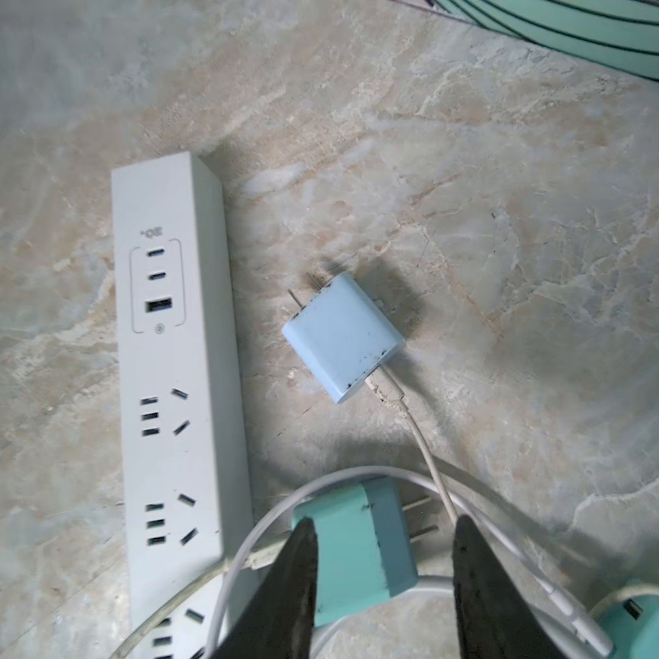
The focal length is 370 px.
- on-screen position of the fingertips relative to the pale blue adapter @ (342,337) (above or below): below
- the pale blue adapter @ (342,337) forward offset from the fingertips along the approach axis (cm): 8.8
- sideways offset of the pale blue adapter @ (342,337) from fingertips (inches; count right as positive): -0.7
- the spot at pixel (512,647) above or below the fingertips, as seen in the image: below
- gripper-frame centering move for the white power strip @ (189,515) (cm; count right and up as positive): (-8.4, -5.5)
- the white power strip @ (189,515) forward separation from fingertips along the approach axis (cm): 4.7
